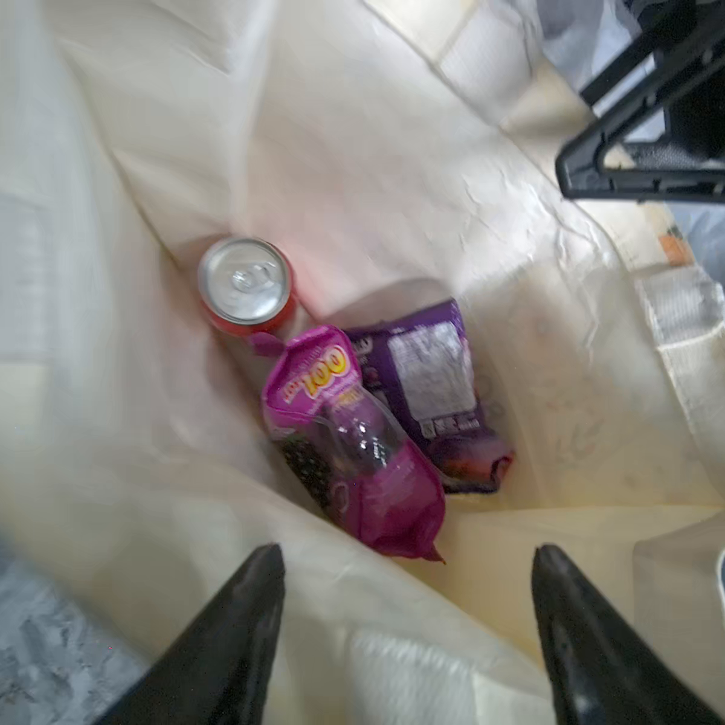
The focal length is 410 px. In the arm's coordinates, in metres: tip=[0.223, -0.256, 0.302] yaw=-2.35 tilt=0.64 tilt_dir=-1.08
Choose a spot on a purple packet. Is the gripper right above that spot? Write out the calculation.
Purple packet: pixel (411, 351)
Spot straight below the gripper: (345, 462)
Gap right in the image ≈ 0.044 m
Gap up in the image ≈ 0.071 m
Image right, in the arm's axes = (cos(yaw), sin(yaw)) = (cos(-2.35), sin(-2.35)) = (-0.703, -0.711)
Image up, in the arm's axes = (-sin(yaw), cos(yaw)) = (0.711, -0.703)
Move = gap right * image right + gap up * image up = 0.044 * (-0.703, -0.711) + 0.071 * (0.711, -0.703) = (0.020, -0.081) m
Target = tip + move = (0.223, -0.256) + (0.020, -0.081) = (0.243, -0.337) m
Length of the move = sqrt(0.020^2 + (-0.081)^2) = 0.083 m
Lined up (within 0.02 m)? 0.083 >= 0.02, so no
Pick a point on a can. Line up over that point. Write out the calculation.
Can: pixel (246, 270)
Spot straight below the gripper: (345, 462)
Gap right in the image ≈ -0.066 m
Gap up in the image ≈ 0.116 m
Image right, in the arm's axes = (cos(yaw), sin(yaw)) = (cos(-2.35), sin(-2.35)) = (-0.703, -0.711)
Image up, in the arm's axes = (-sin(yaw), cos(yaw)) = (0.711, -0.703)
Move = gap right * image right + gap up * image up = -0.066 * (-0.703, -0.711) + 0.116 * (0.711, -0.703) = (0.129, -0.035) m
Target = tip + move = (0.223, -0.256) + (0.129, -0.035) = (0.352, -0.291) m
Length of the move = sqrt(0.129^2 + (-0.035)^2) = 0.134 m
Lined up already (within 0.02 m)? 0.134 >= 0.02, so no
